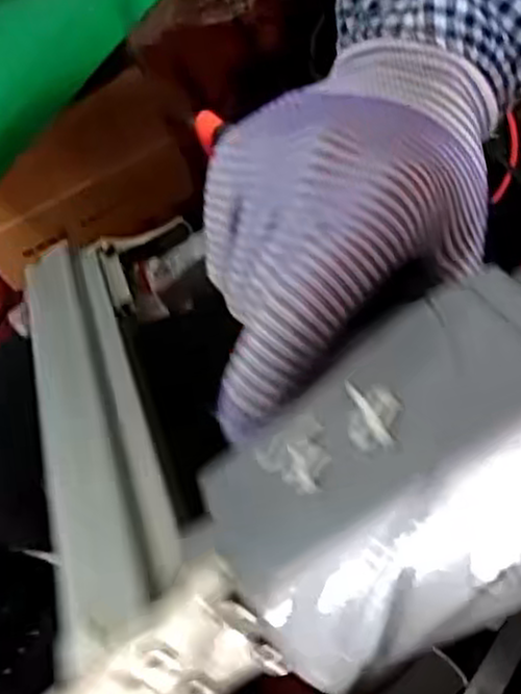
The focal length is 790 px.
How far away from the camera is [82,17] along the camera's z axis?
50.8 cm

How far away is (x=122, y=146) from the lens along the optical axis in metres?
0.833

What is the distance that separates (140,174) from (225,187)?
672 millimetres

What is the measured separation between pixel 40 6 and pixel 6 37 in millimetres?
30

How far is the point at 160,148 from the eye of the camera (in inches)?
34.99

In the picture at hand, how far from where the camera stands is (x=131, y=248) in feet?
1.125

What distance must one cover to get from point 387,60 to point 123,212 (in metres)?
0.704

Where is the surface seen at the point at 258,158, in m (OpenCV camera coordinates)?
(0.001, -0.059, 0.243)

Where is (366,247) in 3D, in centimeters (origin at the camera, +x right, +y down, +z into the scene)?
(3.1, -2.9, 22.2)

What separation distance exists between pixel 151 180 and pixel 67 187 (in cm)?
11.3

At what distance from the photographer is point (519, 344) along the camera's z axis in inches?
6.52

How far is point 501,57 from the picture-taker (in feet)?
0.893

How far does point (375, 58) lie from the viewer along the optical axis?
0.894 ft

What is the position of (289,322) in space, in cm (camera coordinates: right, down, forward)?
(0.9, -0.7, 21.2)

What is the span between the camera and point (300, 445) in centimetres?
17.8

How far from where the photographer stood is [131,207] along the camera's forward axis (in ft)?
3.085
